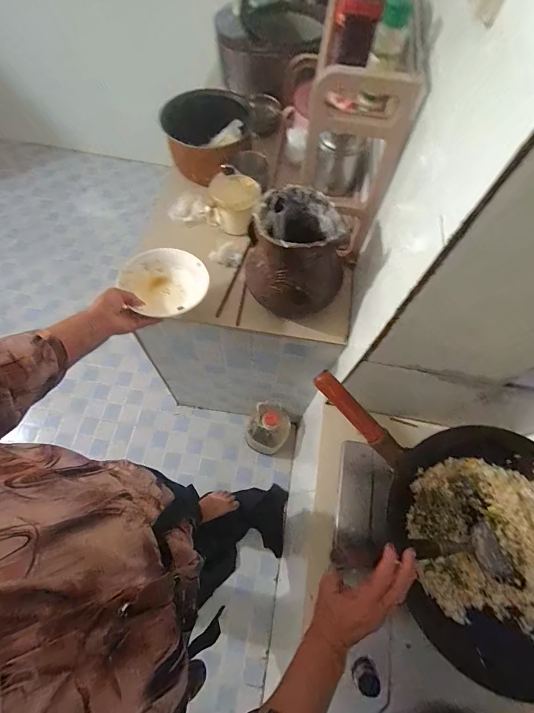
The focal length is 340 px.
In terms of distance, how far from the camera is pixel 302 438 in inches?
52.30

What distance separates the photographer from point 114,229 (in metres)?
1.701

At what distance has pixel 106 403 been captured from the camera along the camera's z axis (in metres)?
1.407

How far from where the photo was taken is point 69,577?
0.751 feet

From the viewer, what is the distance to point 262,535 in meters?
1.248

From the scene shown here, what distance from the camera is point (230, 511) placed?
1246 mm

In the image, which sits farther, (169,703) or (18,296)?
(18,296)

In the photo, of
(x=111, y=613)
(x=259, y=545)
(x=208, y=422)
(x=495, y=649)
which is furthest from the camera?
(x=208, y=422)

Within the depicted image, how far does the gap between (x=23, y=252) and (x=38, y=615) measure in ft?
6.267

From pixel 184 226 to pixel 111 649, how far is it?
0.806 metres

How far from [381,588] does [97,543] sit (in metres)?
0.346

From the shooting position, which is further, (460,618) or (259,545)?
(259,545)

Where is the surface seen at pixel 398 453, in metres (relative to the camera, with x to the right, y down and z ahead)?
(0.228, 0.167, 0.584)

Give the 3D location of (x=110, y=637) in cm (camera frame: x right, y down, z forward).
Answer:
(-10.6, 19.0, 22.8)

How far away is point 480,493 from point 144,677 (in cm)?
64.7

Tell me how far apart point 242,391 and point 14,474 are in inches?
36.43

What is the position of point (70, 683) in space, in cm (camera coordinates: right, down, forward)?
(-11.4, 19.0, 19.6)

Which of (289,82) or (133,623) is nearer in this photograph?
(133,623)

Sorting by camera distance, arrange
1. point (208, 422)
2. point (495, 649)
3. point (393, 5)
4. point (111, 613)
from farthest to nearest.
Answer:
1. point (208, 422)
2. point (495, 649)
3. point (393, 5)
4. point (111, 613)

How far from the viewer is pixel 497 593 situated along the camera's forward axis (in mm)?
585

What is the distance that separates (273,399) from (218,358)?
0.326 metres

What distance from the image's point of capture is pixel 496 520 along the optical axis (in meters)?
0.632

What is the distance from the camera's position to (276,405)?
3.897 ft
